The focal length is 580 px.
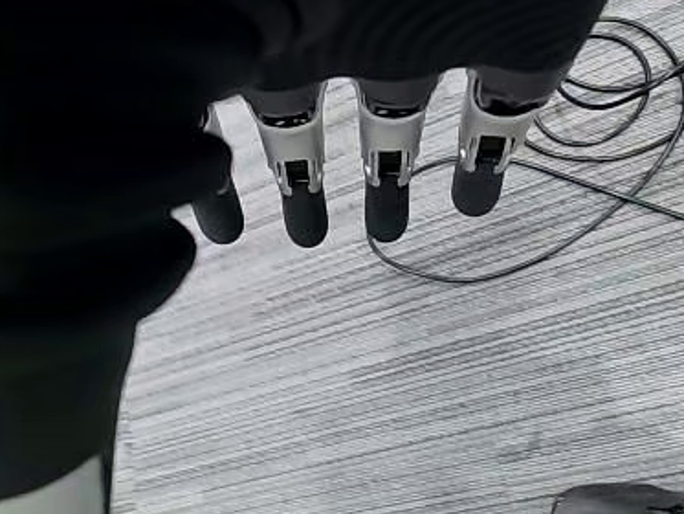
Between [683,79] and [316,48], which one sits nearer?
[316,48]

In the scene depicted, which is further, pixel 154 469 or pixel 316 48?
pixel 154 469

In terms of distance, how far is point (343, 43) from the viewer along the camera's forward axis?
0.278 feet

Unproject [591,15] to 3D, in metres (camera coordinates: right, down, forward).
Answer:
(0.037, -0.035, 0.087)

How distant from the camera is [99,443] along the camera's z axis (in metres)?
0.069

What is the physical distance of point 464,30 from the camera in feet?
0.276

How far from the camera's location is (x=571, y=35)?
0.295 feet

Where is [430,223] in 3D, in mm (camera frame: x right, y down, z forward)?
(102, -39, 672)

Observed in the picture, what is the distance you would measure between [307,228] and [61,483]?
0.527 feet

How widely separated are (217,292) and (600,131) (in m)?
0.505

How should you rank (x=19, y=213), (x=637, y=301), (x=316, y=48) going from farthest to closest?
1. (x=637, y=301)
2. (x=316, y=48)
3. (x=19, y=213)

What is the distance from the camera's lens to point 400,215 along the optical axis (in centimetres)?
19.9

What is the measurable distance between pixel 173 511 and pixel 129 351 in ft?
2.618

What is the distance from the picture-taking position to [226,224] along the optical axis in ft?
0.663

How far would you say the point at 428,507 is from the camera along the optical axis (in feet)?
2.066

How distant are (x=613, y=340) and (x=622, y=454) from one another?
112 millimetres

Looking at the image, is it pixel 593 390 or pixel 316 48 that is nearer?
pixel 316 48

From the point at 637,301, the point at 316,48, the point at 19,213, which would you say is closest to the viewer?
the point at 19,213

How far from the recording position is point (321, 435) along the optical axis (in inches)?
27.18

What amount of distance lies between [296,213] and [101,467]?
0.142 m

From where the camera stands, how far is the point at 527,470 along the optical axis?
596mm

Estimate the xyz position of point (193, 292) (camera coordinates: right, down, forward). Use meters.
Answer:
(-0.206, 0.050, 0.796)

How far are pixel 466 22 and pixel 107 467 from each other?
7.8 cm
